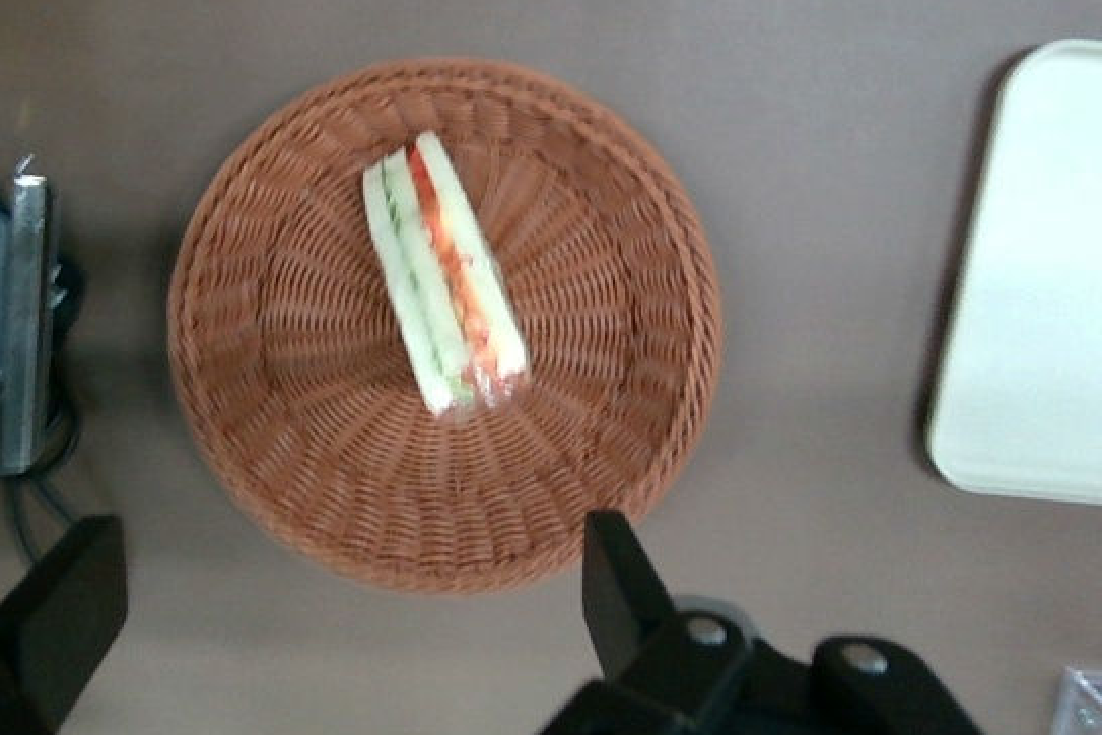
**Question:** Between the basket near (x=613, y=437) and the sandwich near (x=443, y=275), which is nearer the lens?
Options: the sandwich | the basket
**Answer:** the sandwich

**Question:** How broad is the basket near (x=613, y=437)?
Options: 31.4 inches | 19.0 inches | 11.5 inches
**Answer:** 11.5 inches

